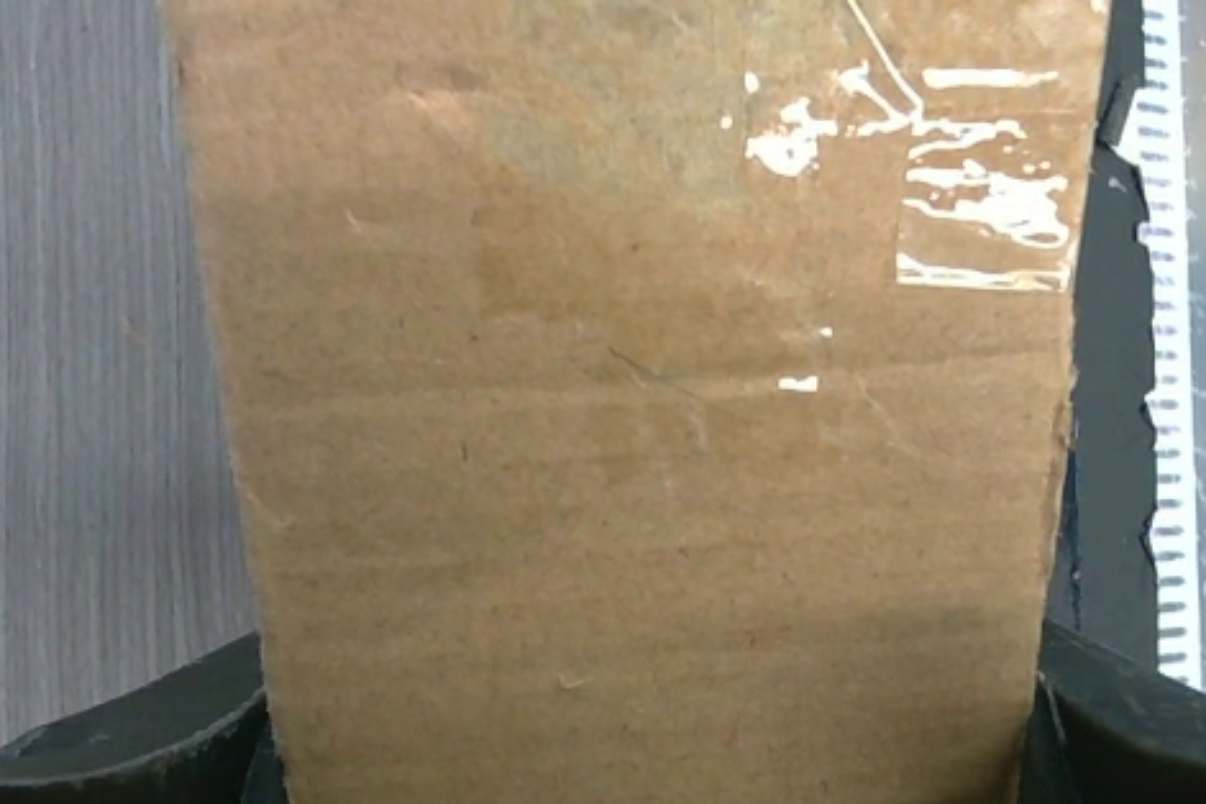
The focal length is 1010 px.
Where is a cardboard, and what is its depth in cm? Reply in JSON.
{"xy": [638, 149], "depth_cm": 6.6}
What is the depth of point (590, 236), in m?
0.07
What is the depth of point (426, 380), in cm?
6.8
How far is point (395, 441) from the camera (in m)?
0.07
